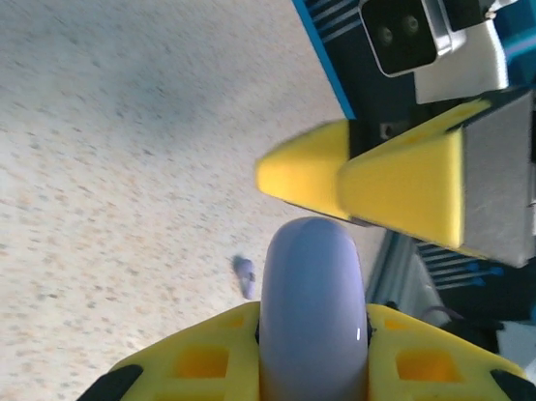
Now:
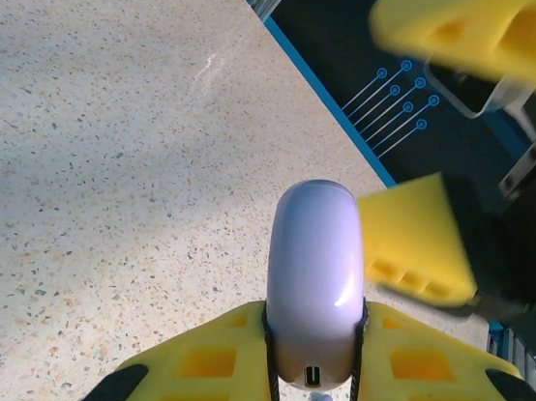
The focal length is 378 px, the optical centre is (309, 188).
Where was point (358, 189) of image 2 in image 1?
[298, 72]
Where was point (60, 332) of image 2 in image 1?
out of view
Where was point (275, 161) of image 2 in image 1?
[217, 23]
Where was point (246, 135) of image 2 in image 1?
out of view
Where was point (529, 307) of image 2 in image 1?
moved
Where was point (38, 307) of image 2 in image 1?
out of view
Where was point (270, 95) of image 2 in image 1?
out of view
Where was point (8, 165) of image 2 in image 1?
out of view
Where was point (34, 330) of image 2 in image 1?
out of view
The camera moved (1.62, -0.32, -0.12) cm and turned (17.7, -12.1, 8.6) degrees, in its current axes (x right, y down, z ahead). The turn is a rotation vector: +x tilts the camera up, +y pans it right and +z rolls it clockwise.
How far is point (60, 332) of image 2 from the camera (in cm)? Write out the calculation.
In image 1: out of view, so can't triangulate
Depth ≈ 20.2 cm
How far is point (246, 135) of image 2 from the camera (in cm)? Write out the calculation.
In image 1: out of view, so can't triangulate
Depth ≈ 42.5 cm
